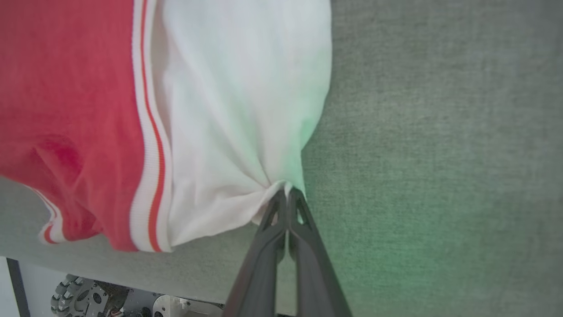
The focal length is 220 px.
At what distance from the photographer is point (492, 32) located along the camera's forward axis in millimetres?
75

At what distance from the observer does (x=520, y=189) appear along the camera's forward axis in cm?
8.4

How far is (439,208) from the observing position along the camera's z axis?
9.5cm

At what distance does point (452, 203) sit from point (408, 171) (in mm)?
23

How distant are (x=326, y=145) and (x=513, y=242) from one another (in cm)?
9.1

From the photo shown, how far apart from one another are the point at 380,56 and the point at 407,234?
0.08 meters

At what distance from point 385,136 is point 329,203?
4.2 centimetres

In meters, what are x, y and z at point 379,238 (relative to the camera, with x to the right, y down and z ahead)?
(0.049, 0.040, 0.106)

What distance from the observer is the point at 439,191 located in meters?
0.09

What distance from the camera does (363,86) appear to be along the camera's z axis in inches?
3.70

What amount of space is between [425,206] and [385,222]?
1.9 cm

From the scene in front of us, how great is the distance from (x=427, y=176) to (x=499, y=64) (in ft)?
0.16

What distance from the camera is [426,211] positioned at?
0.10 m

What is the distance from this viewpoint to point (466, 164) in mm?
88

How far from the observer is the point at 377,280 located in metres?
0.11

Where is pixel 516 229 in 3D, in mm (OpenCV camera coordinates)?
(102, 31, 88)

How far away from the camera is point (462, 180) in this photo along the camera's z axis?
9.0cm

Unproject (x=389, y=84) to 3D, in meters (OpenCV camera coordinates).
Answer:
(0.046, -0.031, 0.090)
